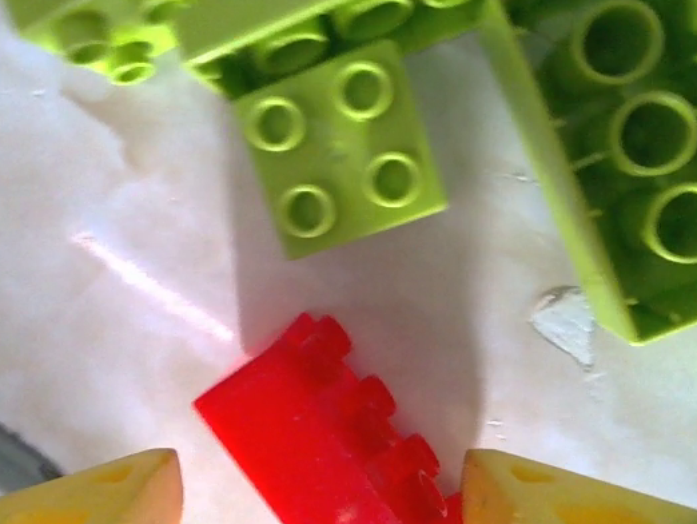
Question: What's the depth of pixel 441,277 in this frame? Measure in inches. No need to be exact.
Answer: I'd estimate 5 inches.

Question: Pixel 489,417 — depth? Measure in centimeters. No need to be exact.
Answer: Depth: 12 centimeters.

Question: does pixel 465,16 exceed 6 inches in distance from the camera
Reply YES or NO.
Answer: NO.

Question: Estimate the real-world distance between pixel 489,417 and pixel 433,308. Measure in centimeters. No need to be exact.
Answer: Somewhere around 3 centimeters.

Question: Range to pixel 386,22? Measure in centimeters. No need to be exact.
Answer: Looks like 10 centimeters.

